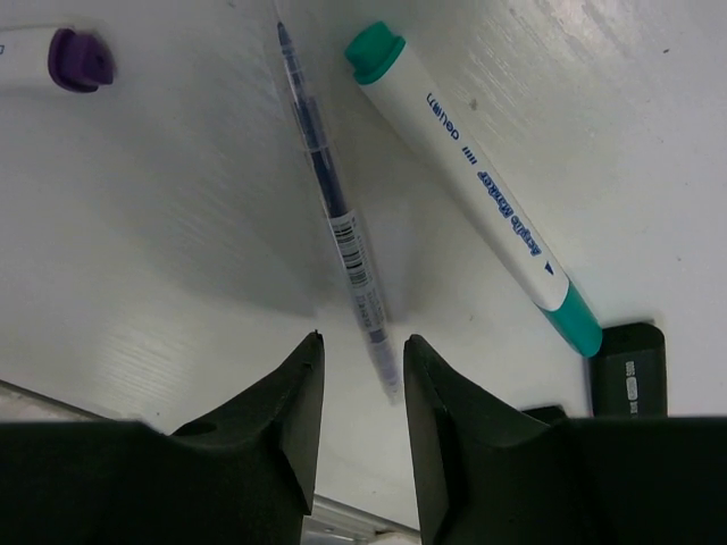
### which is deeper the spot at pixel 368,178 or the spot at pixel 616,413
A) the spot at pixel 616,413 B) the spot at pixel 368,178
A

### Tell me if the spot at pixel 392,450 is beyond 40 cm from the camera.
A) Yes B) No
B

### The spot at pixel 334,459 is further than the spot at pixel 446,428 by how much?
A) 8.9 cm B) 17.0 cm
B

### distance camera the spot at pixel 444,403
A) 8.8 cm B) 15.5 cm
A

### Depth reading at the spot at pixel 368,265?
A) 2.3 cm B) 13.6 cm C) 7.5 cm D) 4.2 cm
B

